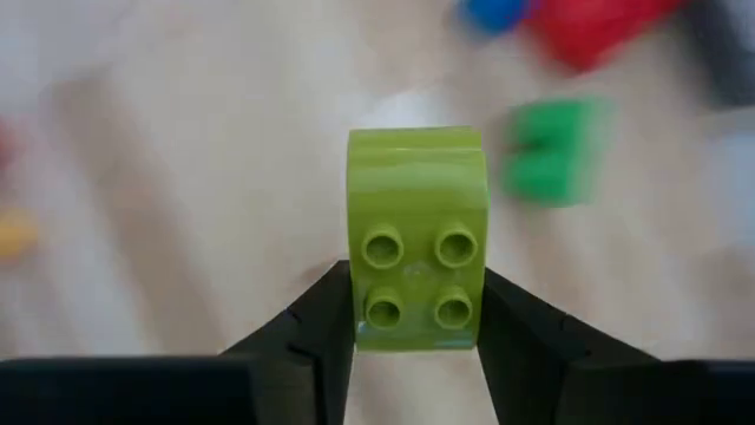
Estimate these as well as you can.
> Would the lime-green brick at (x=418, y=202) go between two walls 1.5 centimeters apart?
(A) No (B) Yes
A
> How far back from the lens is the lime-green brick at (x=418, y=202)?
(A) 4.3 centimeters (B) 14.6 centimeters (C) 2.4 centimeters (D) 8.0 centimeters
D
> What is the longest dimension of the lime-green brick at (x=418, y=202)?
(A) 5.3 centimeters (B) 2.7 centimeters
A
